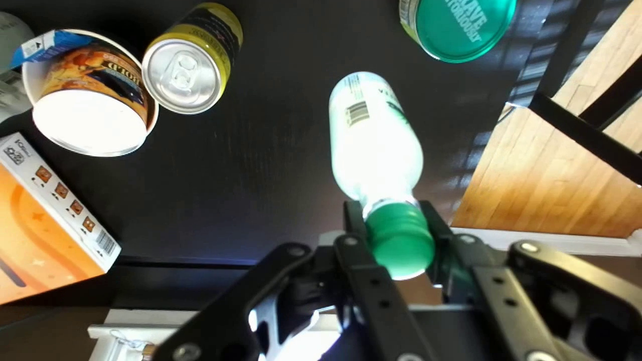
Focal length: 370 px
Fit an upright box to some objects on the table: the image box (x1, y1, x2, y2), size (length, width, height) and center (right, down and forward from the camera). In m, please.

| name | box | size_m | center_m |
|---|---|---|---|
| yellow black can | [142, 3, 243, 114] | [0.058, 0.055, 0.140] | [-0.104, -0.117, 0.324] |

